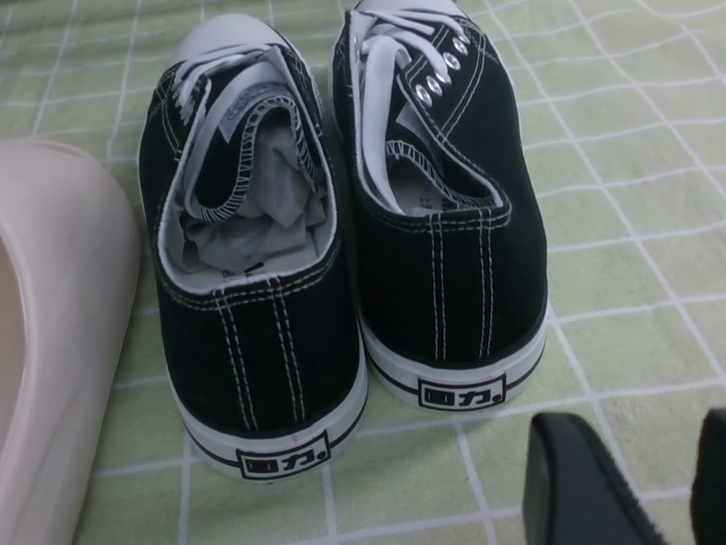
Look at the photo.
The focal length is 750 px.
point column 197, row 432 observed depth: 0.259 meters
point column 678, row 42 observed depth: 0.471 meters
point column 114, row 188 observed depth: 0.332 meters
